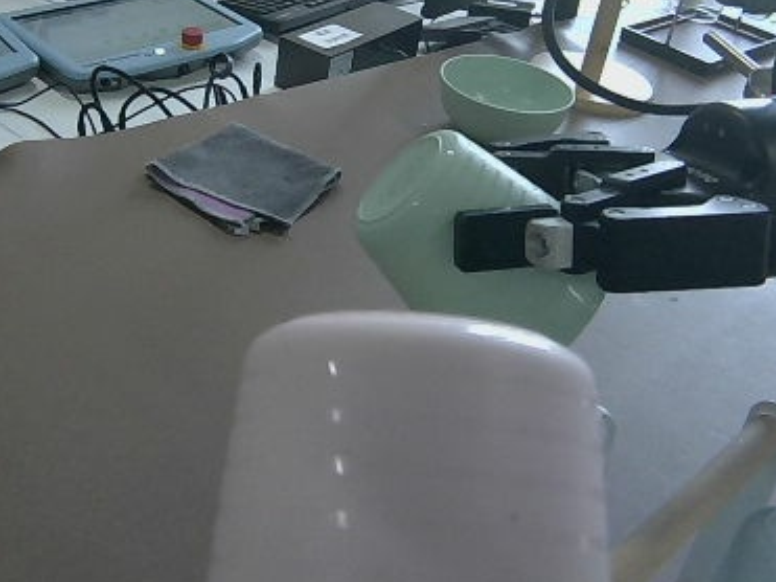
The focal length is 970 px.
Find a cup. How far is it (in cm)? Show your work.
Pixel: (413, 493)
Endpoints: (222, 485), (603, 485)
Span in the image = 603 − 222 = 381 px
True span ≈ 5.4 cm
Distance from the camera = focal length × true span / span in the image = 970 × 5.4 / 381 = 13.7 cm
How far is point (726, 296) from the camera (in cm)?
77.1
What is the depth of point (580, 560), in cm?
13.0
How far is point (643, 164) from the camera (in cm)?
42.6
